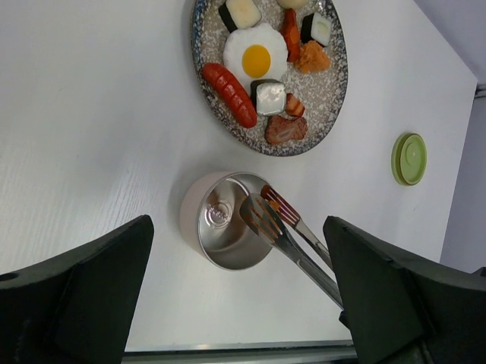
Q1. Before the grasp: does the sausage at 216,75 fit within a 6 centimetres grip aperture?
[A] Yes
[B] No
A1. [A] Yes

Q2. Looking at this picture, how long is the sausage at 216,75?
[A] 19.5 centimetres
[B] 9.3 centimetres
[C] 41.2 centimetres
A2. [B] 9.3 centimetres

Q3. What's the depth to the sausage at 216,75?
[A] 34.4 centimetres
[B] 22.9 centimetres
[C] 15.2 centimetres
A3. [A] 34.4 centimetres

Q4. Estimate depth: the green lid at 408,155.
[A] 18.3 centimetres
[B] 61.6 centimetres
[C] 33.6 centimetres
A4. [B] 61.6 centimetres

